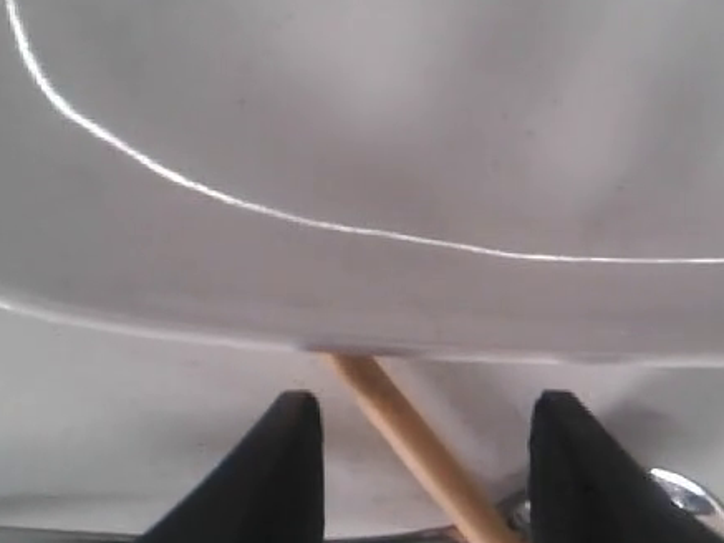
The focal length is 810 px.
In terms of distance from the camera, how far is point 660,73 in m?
0.152

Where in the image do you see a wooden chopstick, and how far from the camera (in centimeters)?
[444, 482], 14.6 centimeters

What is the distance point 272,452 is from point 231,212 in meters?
0.056

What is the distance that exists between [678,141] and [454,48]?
0.047 metres

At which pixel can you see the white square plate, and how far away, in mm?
(469, 72), 148 mm

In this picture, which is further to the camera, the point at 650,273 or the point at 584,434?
the point at 650,273

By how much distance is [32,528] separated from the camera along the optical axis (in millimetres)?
140

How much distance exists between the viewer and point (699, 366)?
0.157 m

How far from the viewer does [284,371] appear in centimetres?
14.5

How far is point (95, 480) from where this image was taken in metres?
0.141

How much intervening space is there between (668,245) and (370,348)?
0.061 meters

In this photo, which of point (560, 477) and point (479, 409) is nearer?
point (560, 477)

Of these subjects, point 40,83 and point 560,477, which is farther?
point 40,83

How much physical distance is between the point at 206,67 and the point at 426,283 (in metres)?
0.054

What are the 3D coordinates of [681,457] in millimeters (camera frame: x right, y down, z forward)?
(62, 36, 158)

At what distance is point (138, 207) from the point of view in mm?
140

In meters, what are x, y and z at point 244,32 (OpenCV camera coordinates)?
(-0.020, -0.042, 0.142)

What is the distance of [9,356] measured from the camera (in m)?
0.138

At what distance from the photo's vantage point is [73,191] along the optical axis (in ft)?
0.455
